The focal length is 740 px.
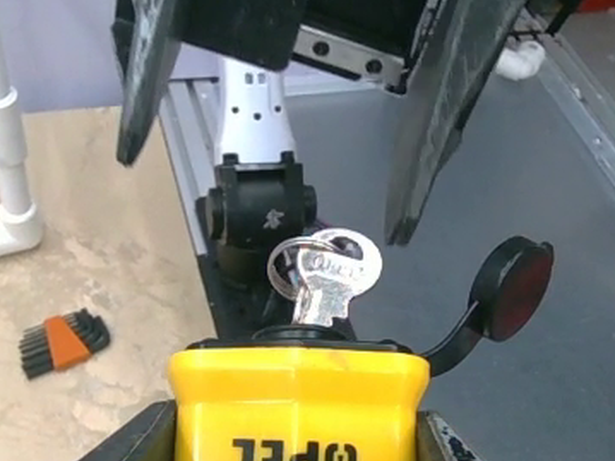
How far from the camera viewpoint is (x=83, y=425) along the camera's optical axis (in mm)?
599

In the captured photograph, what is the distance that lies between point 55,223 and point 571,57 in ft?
2.36

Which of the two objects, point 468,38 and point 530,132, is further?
point 530,132

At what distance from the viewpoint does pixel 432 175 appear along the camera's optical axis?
19.8cm

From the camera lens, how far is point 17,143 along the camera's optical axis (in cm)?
62.2

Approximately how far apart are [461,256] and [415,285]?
0.225ft

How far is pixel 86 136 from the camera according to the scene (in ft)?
2.73

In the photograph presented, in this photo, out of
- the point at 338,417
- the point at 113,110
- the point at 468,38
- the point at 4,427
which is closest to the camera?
the point at 338,417

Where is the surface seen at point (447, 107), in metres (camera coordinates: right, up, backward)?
(0.038, 0.033, -0.200)

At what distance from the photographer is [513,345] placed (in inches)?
27.30

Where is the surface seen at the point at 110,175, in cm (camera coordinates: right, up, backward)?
(-20.7, 5.6, -79.5)

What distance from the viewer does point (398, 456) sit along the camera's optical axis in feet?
0.40

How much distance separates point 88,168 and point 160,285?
0.18 metres

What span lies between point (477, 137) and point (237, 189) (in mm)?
405

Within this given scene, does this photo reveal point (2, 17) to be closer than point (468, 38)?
No

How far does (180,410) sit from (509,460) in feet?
1.79

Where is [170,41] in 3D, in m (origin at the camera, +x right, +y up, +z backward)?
(-0.037, 0.051, -0.209)

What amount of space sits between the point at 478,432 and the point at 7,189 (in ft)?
1.51

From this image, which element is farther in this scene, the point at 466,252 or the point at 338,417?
the point at 466,252

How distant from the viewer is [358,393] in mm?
125

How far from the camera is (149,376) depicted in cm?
63.7

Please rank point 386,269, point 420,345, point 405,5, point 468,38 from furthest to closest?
point 386,269 → point 420,345 → point 405,5 → point 468,38

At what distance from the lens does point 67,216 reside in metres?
0.75
